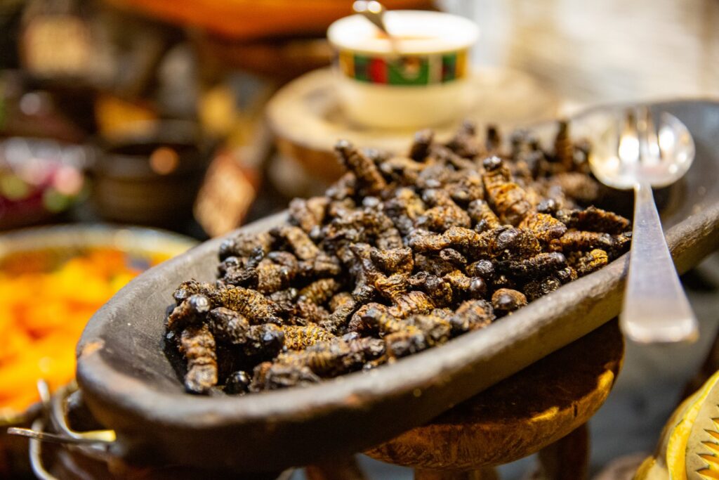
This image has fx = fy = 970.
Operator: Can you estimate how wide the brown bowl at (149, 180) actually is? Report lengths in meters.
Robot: 0.132 meters
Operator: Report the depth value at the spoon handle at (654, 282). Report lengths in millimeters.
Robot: 527 millimeters
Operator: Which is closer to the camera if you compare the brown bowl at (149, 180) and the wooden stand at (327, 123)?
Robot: The wooden stand
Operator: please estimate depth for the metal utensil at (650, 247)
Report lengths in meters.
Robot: 0.561 meters
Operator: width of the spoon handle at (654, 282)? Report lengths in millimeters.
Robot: 28 millimeters
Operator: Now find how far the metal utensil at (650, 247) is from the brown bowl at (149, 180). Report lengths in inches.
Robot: 25.4 inches
